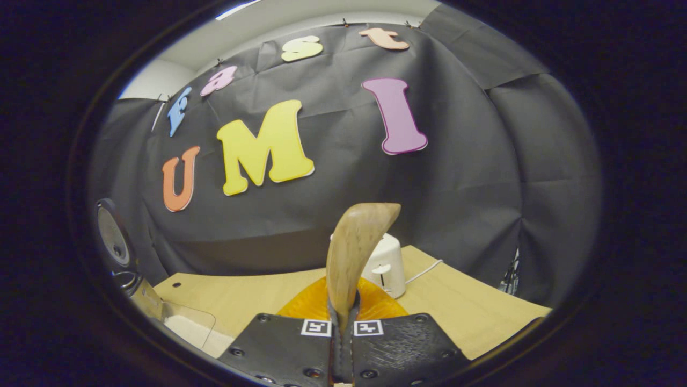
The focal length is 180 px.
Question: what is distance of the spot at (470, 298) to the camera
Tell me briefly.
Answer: The depth is 25.3 cm.

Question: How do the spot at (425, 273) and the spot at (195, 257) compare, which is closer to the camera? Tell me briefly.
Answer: Looks like the spot at (425, 273).

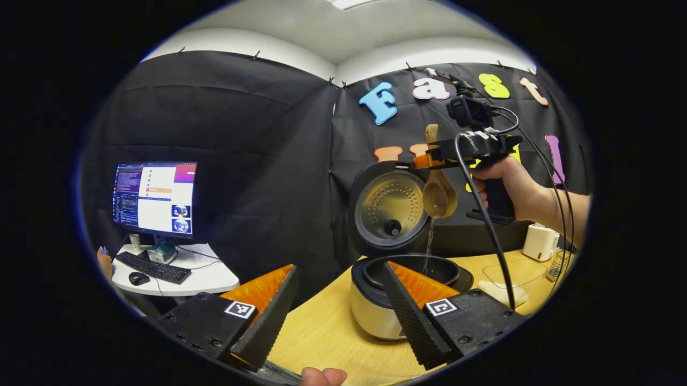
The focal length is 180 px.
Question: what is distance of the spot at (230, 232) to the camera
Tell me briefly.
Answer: The depth is 66.1 cm.

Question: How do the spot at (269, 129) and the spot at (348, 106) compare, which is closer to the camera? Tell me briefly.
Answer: Looks like the spot at (269, 129).

